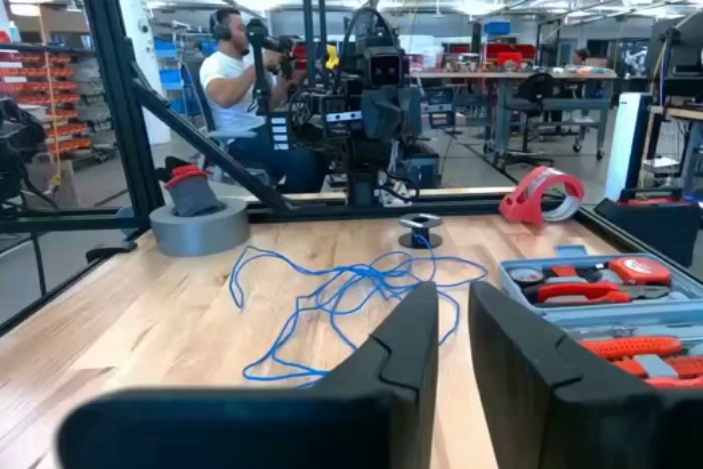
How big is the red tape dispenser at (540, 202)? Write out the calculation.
True span: about 11.1 cm
Edge pixels: (522, 221), (569, 174)
Span in the image = sqrt((569 - 522)^2 + (221 - 174)^2) = 66 px
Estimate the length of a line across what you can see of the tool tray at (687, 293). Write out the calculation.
True span: about 21.7 cm
Edge pixels: (501, 280), (694, 280)
Span in the image = 694 - 501 = 193 px
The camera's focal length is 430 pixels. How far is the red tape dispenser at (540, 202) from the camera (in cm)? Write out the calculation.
Depth = focal length * true span / span in the image = 430 * 11.1 / 66 = 72.3 cm
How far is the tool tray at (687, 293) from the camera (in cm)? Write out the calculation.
Depth = focal length * true span / span in the image = 430 * 21.7 / 193 = 48.3 cm
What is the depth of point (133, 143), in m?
0.68
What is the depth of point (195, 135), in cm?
70.0
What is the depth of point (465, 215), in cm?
78.1
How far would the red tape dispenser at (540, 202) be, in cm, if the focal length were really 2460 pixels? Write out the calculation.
Depth = focal length * true span / span in the image = 2460 * 11.1 / 66 = 413.7 cm
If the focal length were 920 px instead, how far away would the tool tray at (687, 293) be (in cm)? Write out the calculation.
Depth = focal length * true span / span in the image = 920 * 21.7 / 193 = 103.4 cm
